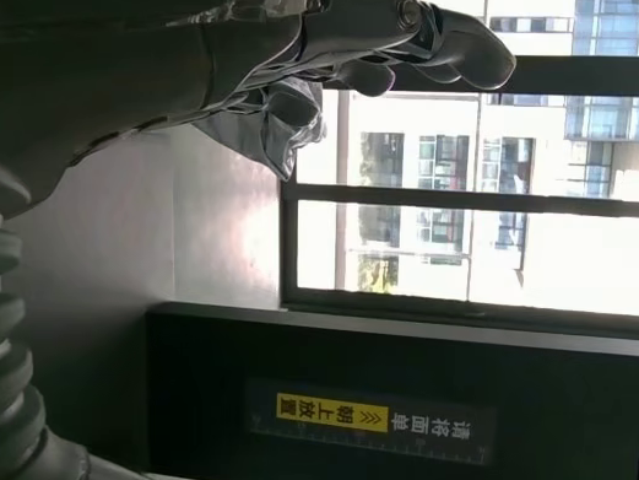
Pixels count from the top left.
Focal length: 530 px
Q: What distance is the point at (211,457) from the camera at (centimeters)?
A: 42.8 cm
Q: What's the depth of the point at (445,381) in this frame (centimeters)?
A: 36.7 cm
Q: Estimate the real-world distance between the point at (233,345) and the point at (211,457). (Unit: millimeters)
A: 94 mm
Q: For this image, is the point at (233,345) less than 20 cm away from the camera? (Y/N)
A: N
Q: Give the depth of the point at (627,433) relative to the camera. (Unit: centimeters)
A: 33.4 cm
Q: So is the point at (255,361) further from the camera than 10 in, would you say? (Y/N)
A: Y
